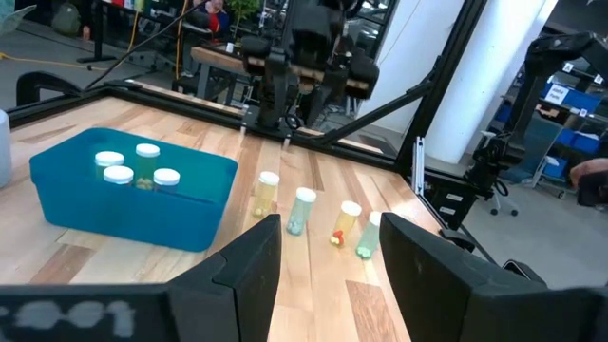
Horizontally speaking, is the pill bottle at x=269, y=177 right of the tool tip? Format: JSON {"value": false}
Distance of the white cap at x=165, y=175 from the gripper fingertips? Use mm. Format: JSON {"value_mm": 283}
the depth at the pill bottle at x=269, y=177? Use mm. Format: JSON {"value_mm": 425}
